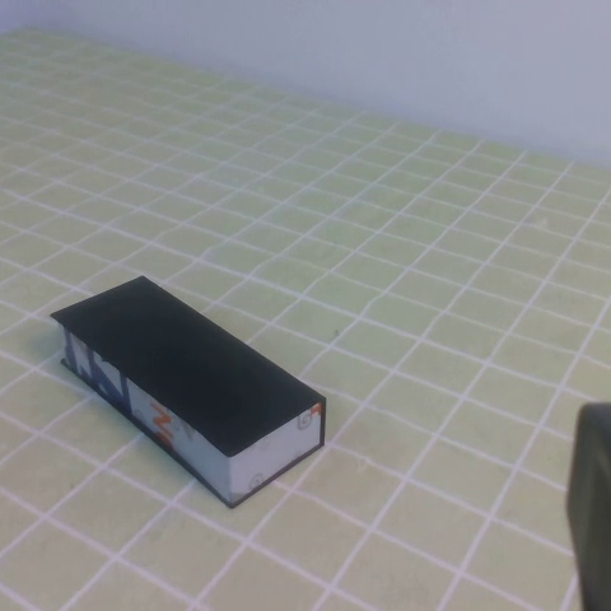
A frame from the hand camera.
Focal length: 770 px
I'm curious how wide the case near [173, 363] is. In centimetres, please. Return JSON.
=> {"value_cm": 7.6}
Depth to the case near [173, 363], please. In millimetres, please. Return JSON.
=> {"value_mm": 450}
